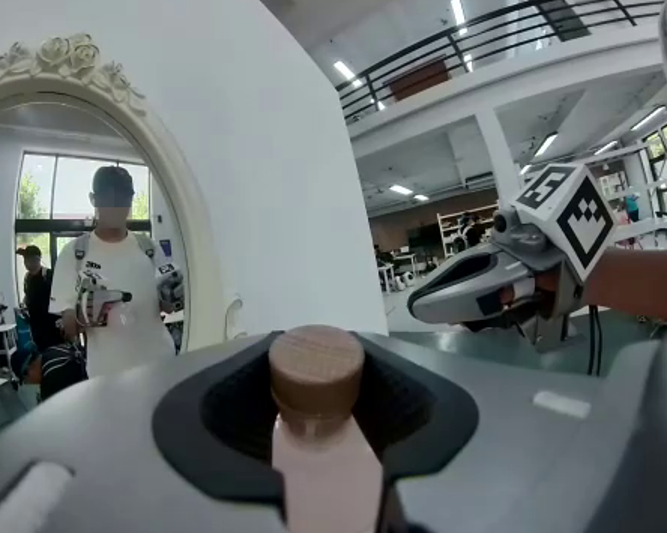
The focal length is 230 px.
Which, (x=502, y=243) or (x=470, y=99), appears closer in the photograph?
(x=502, y=243)

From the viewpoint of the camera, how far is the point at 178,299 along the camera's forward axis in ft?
1.03

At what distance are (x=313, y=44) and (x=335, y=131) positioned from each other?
424.1 cm

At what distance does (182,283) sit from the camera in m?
0.32

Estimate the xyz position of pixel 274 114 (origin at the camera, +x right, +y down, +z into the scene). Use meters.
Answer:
(-0.159, -0.417, 0.523)

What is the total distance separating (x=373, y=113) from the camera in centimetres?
243.2

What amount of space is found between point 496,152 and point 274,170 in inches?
92.58

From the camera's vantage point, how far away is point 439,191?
513.9 cm

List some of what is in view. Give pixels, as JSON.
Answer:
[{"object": "small container", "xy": [323, 455]}]

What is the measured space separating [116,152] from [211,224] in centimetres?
19.7

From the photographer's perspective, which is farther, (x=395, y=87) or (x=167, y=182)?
(x=395, y=87)

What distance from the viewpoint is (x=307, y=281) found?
1.933ft

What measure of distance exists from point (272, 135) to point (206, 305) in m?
0.45

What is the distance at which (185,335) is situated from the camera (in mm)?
314

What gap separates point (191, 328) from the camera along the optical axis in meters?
0.32

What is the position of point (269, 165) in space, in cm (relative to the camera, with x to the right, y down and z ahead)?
(-15.4, -24.4, 50.1)

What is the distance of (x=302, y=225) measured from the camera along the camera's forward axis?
23.27 inches

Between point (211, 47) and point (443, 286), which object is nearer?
point (443, 286)
